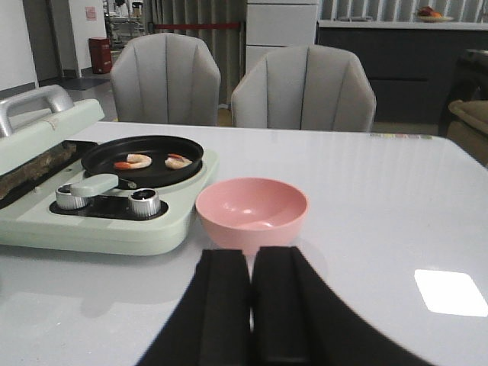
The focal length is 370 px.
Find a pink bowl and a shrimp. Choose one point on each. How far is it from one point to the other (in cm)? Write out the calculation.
Pink bowl: at (248, 213), depth: about 48.7 cm
Shrimp: at (136, 160), depth: about 54.4 cm
Difference across the image: about 17.6 cm
Depth difference = 54.4 - 48.7 = 5.7 cm
Straight-line distance = sqrt(difference across the image^2 + depth difference^2) = sqrt(17.6^2 + 5.7^2) = 18.5 cm
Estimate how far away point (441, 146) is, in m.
0.804
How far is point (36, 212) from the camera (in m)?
0.412
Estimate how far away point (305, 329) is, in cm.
7.9
